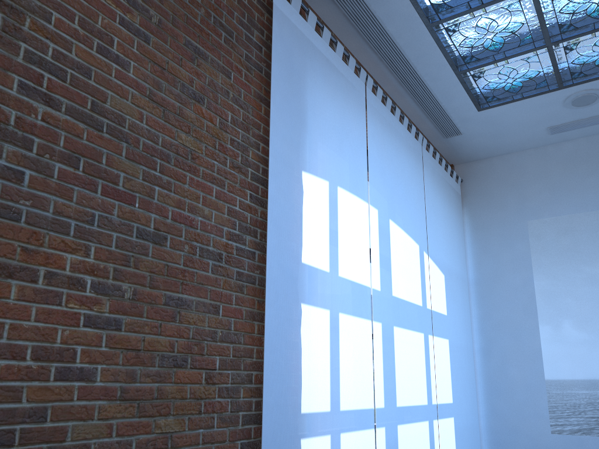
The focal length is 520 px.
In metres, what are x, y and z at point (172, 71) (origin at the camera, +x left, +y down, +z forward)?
(0.62, -0.85, 2.52)

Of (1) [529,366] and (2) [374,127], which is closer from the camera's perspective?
(2) [374,127]

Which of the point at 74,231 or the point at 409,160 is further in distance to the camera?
the point at 409,160

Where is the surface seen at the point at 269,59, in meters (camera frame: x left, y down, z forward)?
(0.19, -1.18, 3.28)

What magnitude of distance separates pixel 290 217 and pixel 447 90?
280 cm

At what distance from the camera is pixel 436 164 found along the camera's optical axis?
581 centimetres

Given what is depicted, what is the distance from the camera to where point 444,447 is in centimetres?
476

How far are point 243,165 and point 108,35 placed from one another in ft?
3.13

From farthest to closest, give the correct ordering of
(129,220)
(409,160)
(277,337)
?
1. (409,160)
2. (277,337)
3. (129,220)

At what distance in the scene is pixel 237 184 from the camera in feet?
9.27

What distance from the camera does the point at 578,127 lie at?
18.7 feet

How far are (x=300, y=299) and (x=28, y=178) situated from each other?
65.5 inches

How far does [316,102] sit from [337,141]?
34cm

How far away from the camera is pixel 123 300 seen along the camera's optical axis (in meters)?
2.09

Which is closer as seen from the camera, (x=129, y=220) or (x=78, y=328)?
(x=78, y=328)

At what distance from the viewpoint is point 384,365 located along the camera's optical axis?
391cm

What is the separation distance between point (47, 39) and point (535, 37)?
384cm

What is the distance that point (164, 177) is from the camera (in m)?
2.38

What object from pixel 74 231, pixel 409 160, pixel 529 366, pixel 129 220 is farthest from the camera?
pixel 529 366

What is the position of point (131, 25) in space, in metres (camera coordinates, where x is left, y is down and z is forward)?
(0.76, -0.99, 2.33)

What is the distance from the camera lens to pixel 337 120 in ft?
12.5

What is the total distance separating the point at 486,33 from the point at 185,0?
8.79 feet

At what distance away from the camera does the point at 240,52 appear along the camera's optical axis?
3021mm
